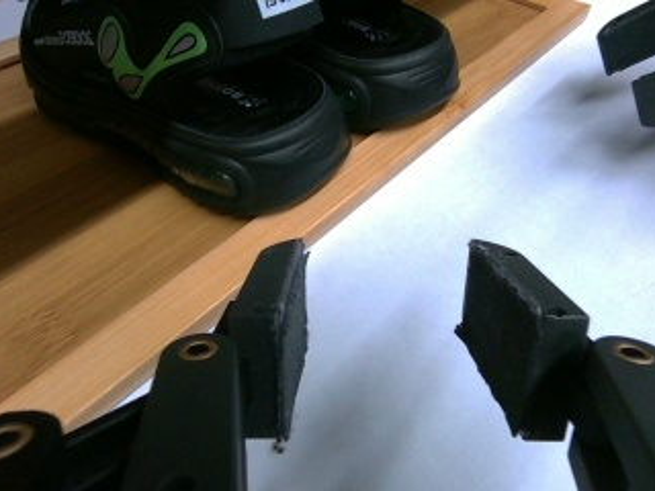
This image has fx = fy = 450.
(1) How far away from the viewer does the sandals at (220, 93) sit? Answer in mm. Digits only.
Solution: 180
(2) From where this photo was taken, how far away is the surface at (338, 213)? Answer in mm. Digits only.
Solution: 181
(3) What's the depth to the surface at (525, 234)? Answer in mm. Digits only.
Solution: 180
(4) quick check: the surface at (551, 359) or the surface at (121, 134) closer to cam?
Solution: surface at (551, 359)
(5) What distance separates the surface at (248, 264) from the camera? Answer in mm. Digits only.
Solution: 161
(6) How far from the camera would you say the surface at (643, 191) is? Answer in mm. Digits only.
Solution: 194
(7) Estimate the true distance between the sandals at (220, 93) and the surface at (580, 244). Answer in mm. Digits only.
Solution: 158
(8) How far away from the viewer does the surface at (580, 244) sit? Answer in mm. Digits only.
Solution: 176
